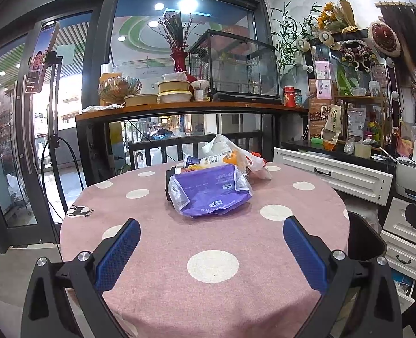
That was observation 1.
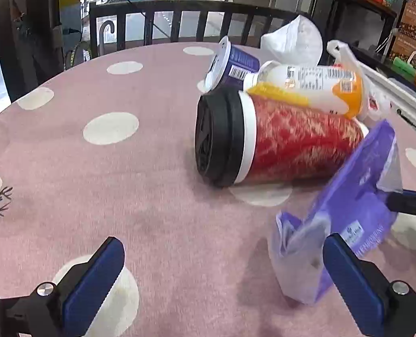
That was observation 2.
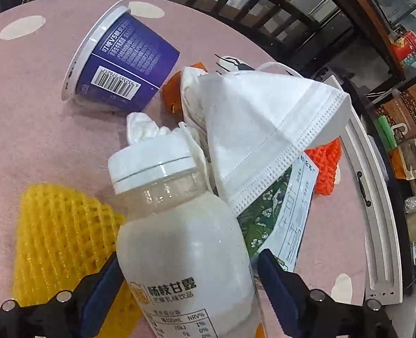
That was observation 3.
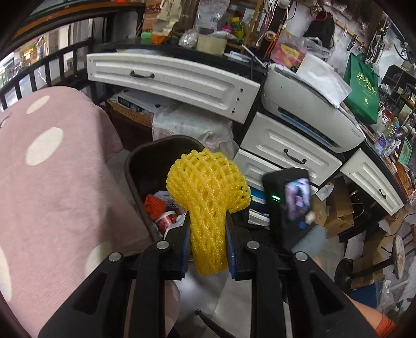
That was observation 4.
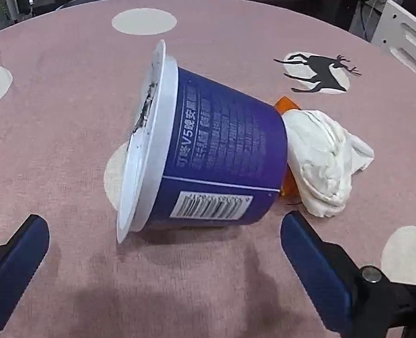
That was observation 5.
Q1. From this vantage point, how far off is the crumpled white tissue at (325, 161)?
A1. Its depth is about 14.4 centimetres.

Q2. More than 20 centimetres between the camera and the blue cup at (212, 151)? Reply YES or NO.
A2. NO

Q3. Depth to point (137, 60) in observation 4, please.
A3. Around 41.1 centimetres.

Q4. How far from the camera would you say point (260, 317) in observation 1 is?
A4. 13.2 centimetres from the camera.

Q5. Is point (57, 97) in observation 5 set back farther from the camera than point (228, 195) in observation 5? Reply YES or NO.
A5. YES

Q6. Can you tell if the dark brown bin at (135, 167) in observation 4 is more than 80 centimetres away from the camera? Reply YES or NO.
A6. NO

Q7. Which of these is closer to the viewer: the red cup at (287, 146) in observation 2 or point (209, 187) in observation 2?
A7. The red cup at (287, 146) in observation 2 is closer to the camera.

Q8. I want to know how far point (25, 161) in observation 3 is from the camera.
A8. Approximately 11.4 centimetres.

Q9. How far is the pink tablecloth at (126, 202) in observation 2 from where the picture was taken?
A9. It's 20.8 centimetres away.

